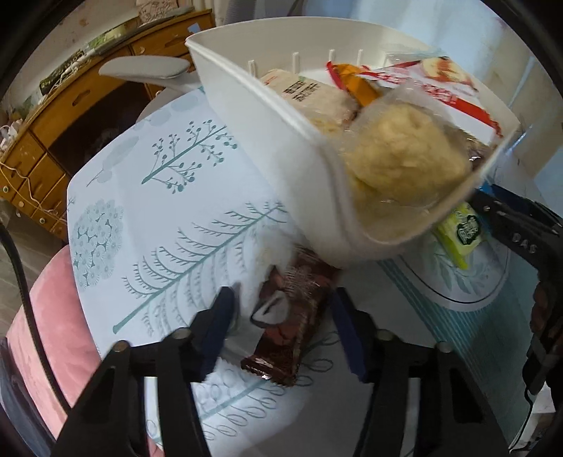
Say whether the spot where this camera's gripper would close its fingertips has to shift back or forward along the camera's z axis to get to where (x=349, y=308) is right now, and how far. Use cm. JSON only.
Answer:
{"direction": "back", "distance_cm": 3.6}

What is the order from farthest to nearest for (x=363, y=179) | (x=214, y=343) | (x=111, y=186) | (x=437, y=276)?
(x=111, y=186) → (x=437, y=276) → (x=363, y=179) → (x=214, y=343)

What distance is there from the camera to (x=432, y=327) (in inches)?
4.48

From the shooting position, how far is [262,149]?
0.376 feet

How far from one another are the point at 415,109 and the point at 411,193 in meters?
0.048

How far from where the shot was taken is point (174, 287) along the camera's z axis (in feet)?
0.417

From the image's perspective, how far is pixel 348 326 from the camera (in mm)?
86

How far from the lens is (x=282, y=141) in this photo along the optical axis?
0.078 m

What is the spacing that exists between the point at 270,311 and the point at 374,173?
8.9 cm

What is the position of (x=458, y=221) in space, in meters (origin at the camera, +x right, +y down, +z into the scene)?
(0.138, -0.013, 0.126)

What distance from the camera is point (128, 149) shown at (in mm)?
180

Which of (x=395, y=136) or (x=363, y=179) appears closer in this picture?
(x=395, y=136)

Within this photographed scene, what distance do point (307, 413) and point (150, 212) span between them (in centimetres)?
18.0

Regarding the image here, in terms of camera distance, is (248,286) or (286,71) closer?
(248,286)

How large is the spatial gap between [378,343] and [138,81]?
18.84 inches

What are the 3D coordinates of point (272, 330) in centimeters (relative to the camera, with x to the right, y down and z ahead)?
(-0.4, 4.6, 10.3)

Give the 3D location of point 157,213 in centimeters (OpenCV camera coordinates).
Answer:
(-9.5, -2.0, 14.8)

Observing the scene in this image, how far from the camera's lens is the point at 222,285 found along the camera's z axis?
0.419 feet

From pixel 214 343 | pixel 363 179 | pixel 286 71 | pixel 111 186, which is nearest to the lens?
pixel 214 343

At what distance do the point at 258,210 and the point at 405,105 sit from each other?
0.113 m

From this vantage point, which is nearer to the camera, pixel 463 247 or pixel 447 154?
pixel 447 154

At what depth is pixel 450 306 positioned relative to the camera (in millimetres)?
118

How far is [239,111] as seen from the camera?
10.9cm

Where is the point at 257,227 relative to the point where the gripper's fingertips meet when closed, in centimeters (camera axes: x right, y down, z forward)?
(-1.5, -4.2, 1.2)

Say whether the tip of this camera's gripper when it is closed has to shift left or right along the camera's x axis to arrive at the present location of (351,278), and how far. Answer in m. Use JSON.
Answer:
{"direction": "right", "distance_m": 0.045}

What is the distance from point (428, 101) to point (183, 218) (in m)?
0.175

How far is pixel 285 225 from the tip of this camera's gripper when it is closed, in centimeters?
4.5
